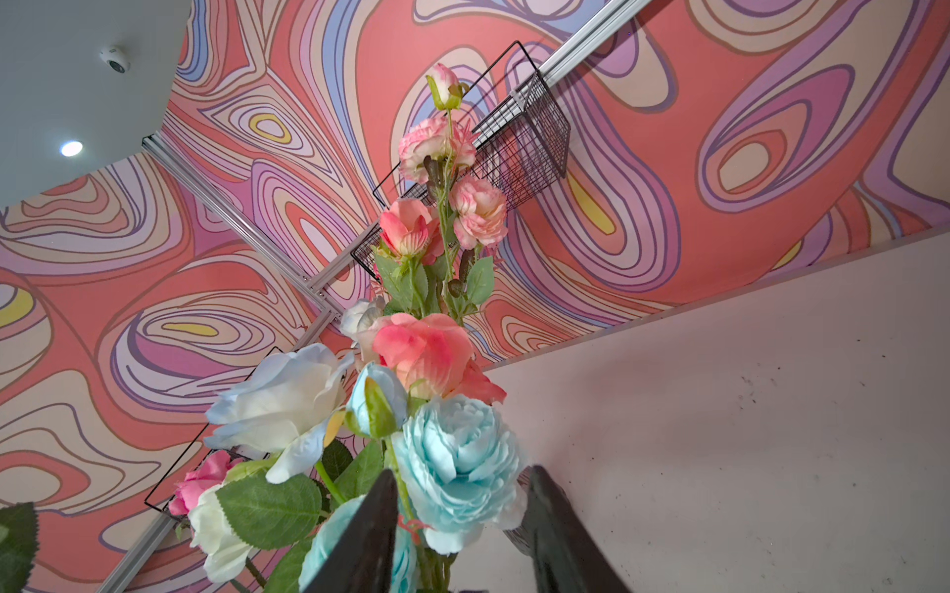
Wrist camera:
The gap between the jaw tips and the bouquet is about 11.4 cm.
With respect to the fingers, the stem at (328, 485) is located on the left.
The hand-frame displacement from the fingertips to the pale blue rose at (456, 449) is 0.2 cm to the right, 4.8 cm down and 5.1 cm forward.
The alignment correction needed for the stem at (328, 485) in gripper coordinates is 8.1 cm to the left and 11.4 cm down.
